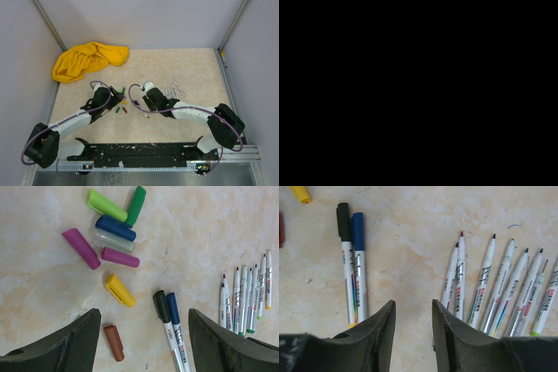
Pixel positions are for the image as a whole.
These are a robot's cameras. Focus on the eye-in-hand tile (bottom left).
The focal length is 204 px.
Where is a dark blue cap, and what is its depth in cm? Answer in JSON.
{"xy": [115, 227], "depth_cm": 19.2}
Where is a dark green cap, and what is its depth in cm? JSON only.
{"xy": [136, 205], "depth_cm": 20.6}
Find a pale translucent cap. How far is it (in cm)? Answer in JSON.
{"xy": [114, 240], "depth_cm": 19.5}
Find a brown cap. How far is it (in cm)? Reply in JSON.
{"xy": [114, 336], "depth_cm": 20.7}
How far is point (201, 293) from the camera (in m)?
0.301
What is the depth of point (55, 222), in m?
0.170
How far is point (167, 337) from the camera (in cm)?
26.6
